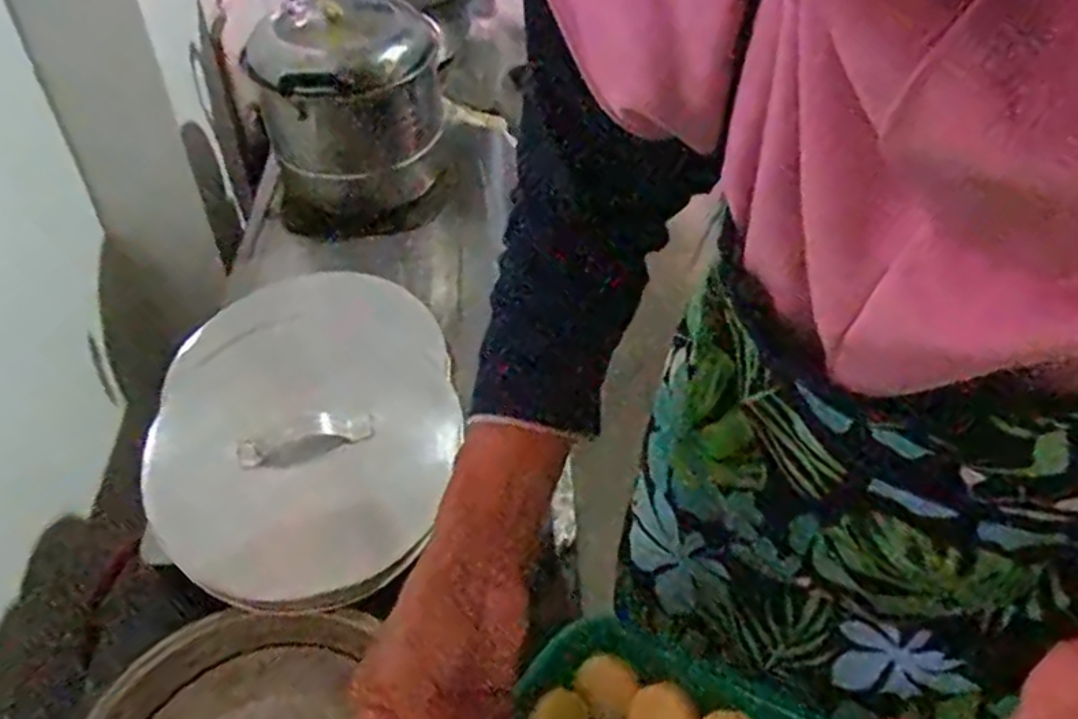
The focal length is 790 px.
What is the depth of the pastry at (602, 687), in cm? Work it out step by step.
Edge pixels: (607, 653), (607, 718)
True size ≈ 4.1 cm
Apparent size = 718 − 653 = 65 px
Distance from the camera = focal length × true size ÷ apparent size = 790 × 4.1 ÷ 65 = 49.8 cm
